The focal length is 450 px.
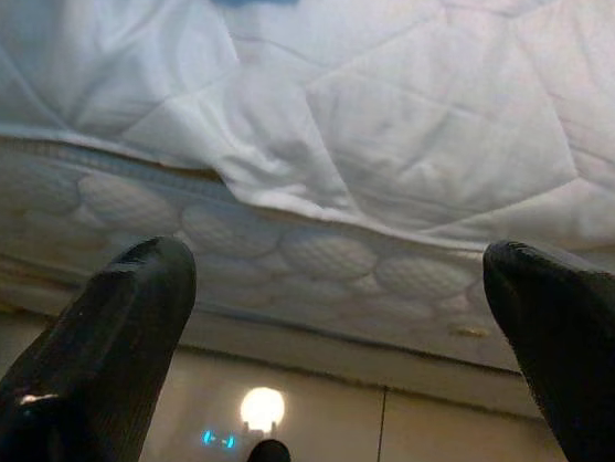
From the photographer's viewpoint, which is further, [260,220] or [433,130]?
[260,220]

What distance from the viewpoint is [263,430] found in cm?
68.8

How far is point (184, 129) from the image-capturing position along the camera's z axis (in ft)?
0.76

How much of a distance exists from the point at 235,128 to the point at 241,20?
0.06 m

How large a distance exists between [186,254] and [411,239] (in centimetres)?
20.3

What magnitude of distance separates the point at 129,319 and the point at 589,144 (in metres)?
0.25

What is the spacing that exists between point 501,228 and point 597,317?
0.685 feet

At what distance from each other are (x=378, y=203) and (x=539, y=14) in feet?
0.44

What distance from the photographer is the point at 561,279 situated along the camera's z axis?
75mm

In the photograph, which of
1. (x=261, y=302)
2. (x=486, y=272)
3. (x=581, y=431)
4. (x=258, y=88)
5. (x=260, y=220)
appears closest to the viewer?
(x=581, y=431)

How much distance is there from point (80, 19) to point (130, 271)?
0.677 ft

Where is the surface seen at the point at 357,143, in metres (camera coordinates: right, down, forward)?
(0.026, -0.047, 0.237)

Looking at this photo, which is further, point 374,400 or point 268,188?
point 374,400

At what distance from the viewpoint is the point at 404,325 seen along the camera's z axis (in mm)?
412

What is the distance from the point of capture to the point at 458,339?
1.392 feet

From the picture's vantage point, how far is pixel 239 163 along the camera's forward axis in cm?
23.9

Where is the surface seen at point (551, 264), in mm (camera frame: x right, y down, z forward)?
(43, 6, 79)

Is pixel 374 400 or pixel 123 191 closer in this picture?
pixel 123 191

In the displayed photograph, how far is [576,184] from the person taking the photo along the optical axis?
24.0 cm

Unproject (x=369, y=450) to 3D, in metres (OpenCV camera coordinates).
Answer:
(0.094, 0.335, 0.697)

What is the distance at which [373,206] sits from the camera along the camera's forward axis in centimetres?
26.2

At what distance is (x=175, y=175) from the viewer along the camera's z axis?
26.2 centimetres

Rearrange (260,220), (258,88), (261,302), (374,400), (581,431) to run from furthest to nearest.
1. (374,400)
2. (261,302)
3. (260,220)
4. (258,88)
5. (581,431)
